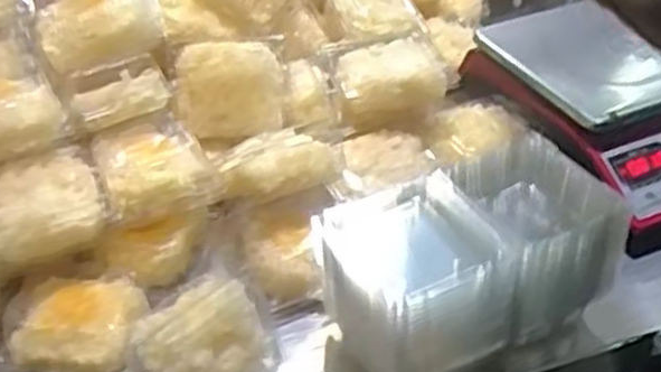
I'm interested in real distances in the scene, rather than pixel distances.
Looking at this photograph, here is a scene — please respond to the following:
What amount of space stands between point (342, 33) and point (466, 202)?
40.9 centimetres

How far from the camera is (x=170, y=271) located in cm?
81.2

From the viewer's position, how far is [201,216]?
2.832ft

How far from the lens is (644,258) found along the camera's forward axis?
0.87 metres

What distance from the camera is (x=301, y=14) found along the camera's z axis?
3.286 feet

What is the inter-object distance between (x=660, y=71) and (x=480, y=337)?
440 mm

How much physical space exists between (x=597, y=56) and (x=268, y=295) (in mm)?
485

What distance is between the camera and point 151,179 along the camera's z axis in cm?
80.5

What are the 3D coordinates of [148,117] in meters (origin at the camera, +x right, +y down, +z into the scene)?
(-0.180, -0.068, 0.839)

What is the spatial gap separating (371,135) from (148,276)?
29.2 centimetres

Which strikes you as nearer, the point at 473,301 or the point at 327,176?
the point at 473,301

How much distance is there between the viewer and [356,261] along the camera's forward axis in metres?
0.76

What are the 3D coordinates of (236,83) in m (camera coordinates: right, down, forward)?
(-0.098, -0.107, 0.895)

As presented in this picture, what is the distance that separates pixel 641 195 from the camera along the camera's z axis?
88.7cm

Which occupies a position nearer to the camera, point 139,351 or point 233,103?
point 139,351

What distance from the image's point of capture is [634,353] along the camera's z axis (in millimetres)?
809

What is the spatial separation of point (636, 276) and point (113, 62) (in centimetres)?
55.7

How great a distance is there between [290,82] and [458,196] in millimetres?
261

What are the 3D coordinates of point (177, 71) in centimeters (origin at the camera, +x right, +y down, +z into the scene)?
(-15.9, -11.9, 88.2)

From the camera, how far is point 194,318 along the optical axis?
67.7 cm

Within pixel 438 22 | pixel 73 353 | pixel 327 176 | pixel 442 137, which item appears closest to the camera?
pixel 73 353

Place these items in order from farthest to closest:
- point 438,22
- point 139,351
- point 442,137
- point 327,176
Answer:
1. point 438,22
2. point 442,137
3. point 327,176
4. point 139,351
